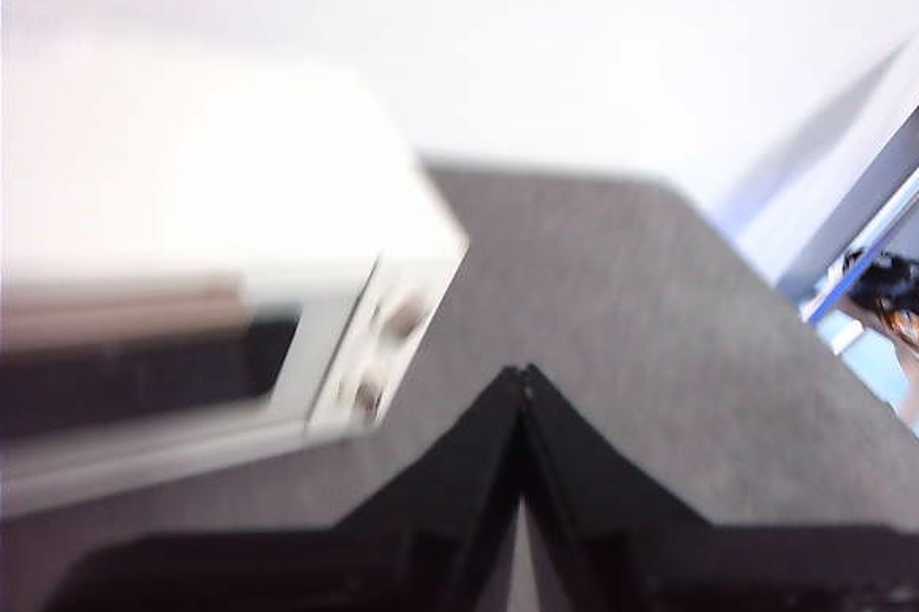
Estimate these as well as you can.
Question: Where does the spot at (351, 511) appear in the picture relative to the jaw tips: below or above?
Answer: In the picture, the spot at (351, 511) is below the jaw tips.

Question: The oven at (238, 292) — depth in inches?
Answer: The depth is 15.1 in.

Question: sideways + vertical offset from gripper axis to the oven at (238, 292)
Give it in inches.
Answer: It's 5.9 in to the left and 3.4 in down.

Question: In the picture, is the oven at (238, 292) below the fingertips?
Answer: No.

